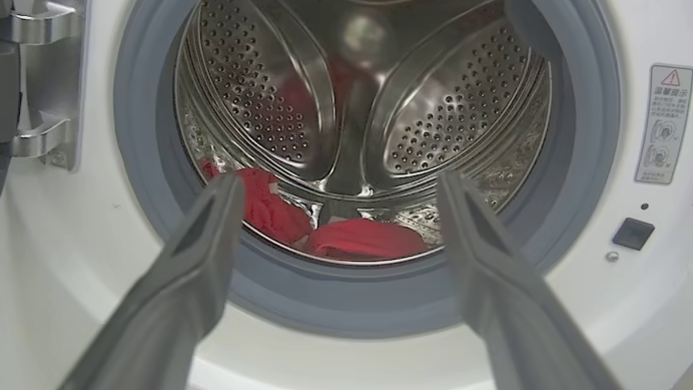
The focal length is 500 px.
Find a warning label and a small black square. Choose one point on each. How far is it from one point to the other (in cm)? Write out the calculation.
Warning label: at (663, 122), depth ≈ 31.6 cm
Small black square: at (631, 235), depth ≈ 35.2 cm
Difference in the image plane ≈ 7.8 cm
Depth difference = 35.2 - 31.6 = 3.6 cm
Distance = sqrt(difference in the image plane^2 + depth difference^2) = sqrt(7.8^2 + 3.6^2) = 8.6 cm
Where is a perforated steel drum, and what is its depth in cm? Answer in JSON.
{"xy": [272, 80], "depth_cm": 72.3}
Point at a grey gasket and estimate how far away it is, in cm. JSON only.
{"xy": [598, 111], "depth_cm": 31.2}
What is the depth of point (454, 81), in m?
0.706
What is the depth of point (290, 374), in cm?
43.0
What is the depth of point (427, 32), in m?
0.670
